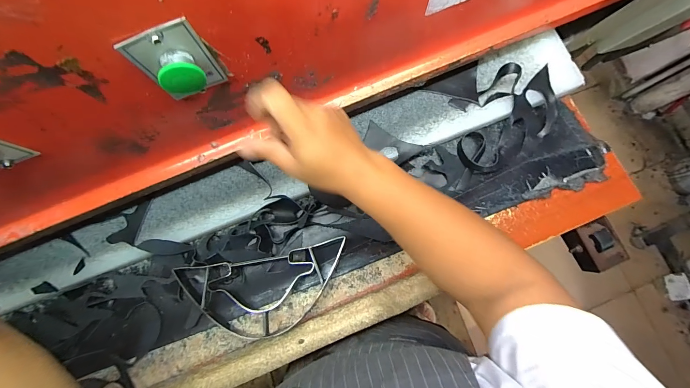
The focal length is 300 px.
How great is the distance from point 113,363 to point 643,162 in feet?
7.234

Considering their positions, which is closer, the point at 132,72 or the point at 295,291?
the point at 132,72

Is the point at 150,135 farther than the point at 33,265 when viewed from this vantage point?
No

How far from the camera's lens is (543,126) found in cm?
53.0

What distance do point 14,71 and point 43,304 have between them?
417 millimetres

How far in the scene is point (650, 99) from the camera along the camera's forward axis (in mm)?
1522

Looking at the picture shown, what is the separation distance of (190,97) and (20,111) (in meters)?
0.138

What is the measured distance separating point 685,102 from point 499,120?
1.711m

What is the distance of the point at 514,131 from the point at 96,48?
1.908 ft

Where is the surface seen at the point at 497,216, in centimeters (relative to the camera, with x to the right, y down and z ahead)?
(25.3, 3.7, 50.3)

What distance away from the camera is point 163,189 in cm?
47.3

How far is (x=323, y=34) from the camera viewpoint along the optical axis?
32.9cm

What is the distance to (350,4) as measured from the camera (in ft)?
1.000

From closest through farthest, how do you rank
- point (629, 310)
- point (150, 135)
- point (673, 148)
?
point (150, 135)
point (629, 310)
point (673, 148)

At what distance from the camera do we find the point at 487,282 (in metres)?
0.292

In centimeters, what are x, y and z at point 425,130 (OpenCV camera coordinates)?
(13.6, -10.8, 51.1)

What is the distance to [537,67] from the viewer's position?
0.529 metres

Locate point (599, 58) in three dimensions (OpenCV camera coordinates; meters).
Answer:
(0.617, -0.330, 0.734)

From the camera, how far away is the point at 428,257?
31.5cm

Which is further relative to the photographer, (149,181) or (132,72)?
(149,181)

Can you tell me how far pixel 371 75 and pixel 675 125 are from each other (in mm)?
1941

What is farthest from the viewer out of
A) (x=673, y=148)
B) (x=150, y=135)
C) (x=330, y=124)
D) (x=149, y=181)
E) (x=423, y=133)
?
(x=673, y=148)

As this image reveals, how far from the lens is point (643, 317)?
4.450 ft
